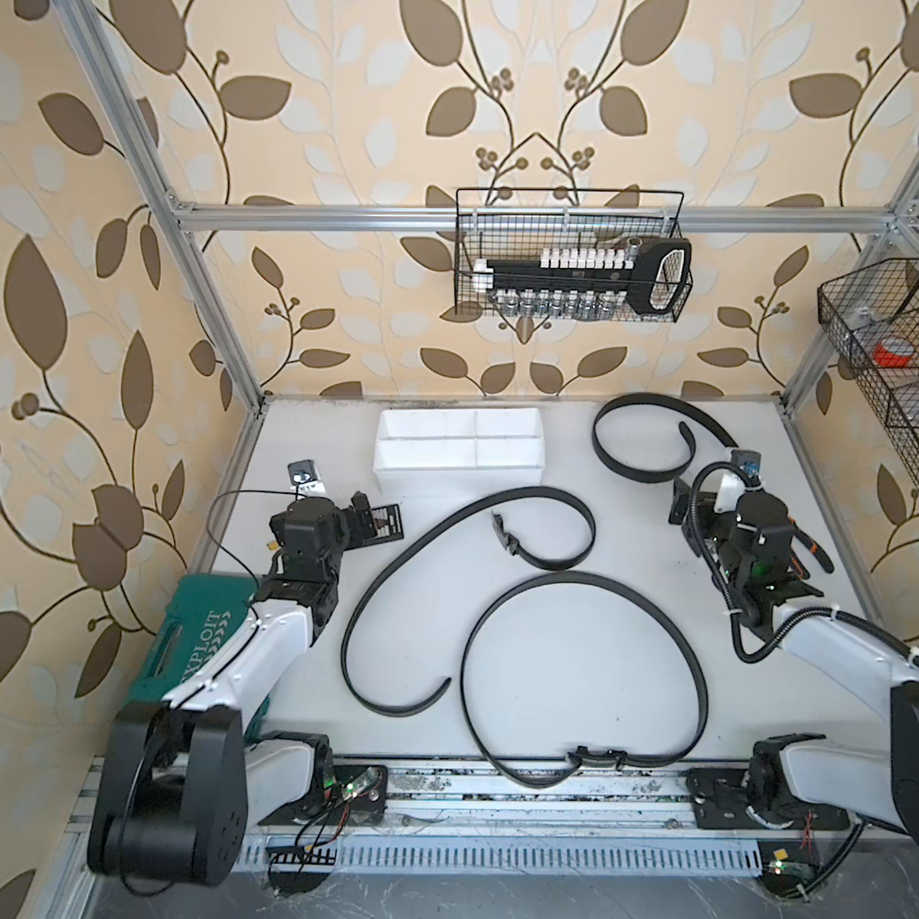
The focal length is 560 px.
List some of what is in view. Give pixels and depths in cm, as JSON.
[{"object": "red item in basket", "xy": [898, 361], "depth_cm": 83.3}]
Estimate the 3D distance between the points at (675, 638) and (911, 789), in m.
0.441
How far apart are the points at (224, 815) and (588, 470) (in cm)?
83.4
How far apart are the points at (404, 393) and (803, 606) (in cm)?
88.7
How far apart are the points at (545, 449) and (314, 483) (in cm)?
44.6
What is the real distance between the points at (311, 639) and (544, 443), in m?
0.577
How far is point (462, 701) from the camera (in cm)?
81.5
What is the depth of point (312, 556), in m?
0.666
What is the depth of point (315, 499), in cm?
70.3
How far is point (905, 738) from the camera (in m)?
0.449
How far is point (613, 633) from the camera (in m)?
0.906
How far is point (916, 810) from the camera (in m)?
0.447
